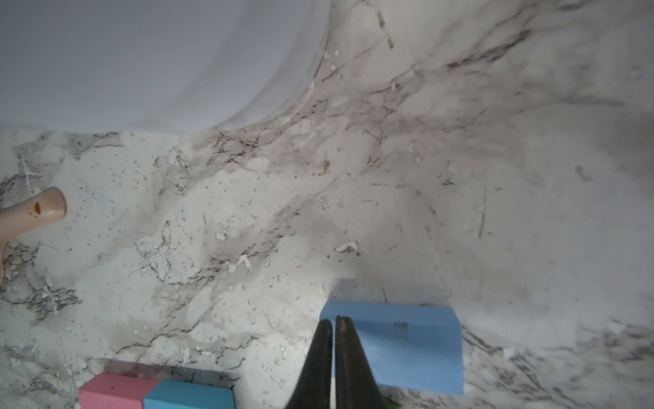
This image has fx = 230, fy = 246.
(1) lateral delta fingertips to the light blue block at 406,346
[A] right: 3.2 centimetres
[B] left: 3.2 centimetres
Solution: A
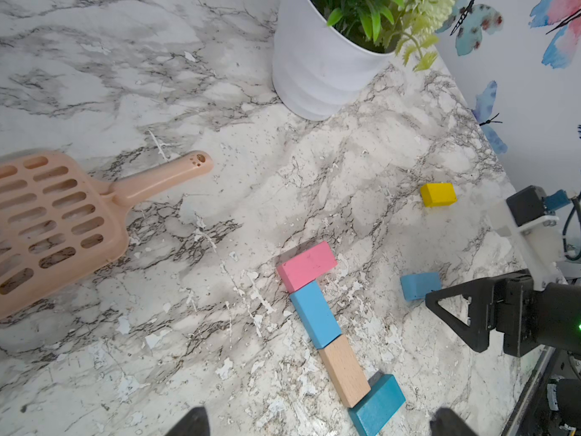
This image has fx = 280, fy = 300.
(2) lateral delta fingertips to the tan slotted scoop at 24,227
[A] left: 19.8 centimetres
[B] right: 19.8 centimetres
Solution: A
